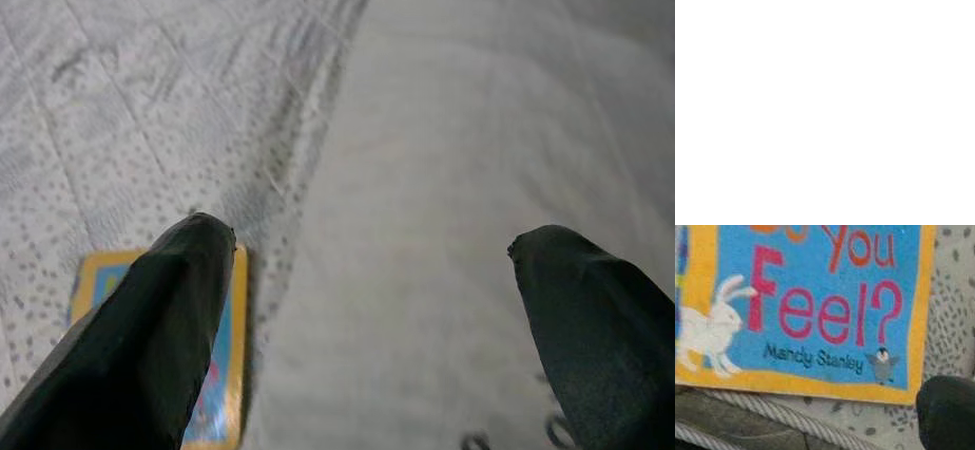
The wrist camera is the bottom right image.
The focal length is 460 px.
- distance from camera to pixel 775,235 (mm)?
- The estimated depth of pixel 775,235 from the camera is 240 millimetres.
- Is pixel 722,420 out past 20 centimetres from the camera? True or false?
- true
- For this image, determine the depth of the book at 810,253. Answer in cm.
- In camera coordinates, the book at 810,253 has a depth of 25.3 centimetres.
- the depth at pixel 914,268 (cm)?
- Measured from the camera, pixel 914,268 is 29.8 centimetres away.
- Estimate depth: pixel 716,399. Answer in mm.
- Seen from the camera, pixel 716,399 lies at a depth of 235 millimetres.
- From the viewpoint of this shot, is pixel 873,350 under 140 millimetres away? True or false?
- false
